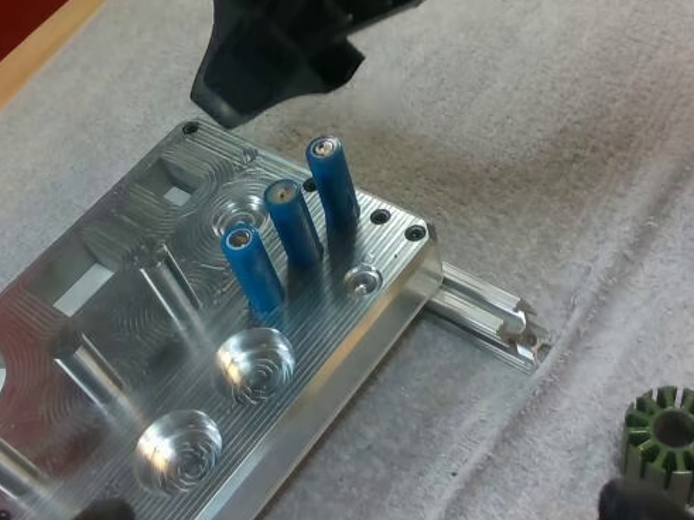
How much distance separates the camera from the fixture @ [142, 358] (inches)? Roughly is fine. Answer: 16 in.
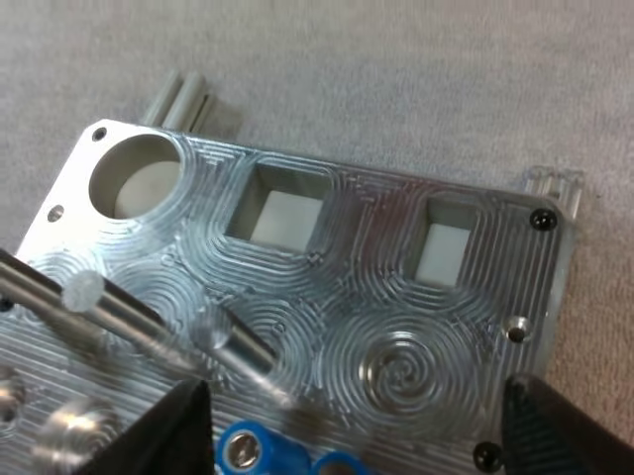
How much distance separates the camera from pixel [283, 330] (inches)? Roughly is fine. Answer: 10 in.
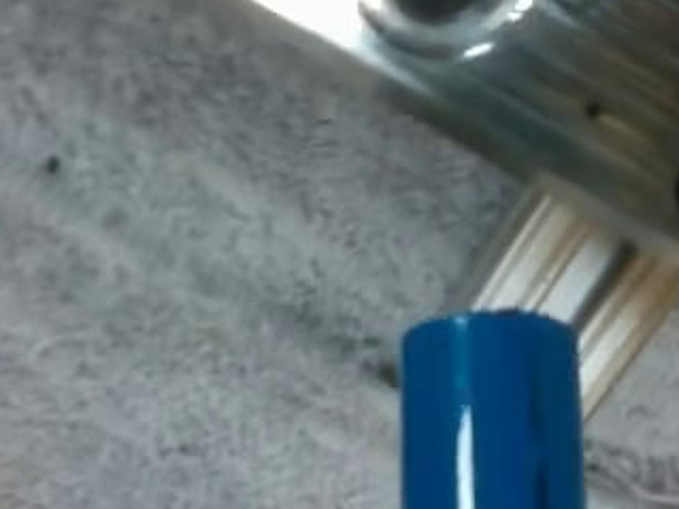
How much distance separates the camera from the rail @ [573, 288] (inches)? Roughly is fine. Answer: 7 in.
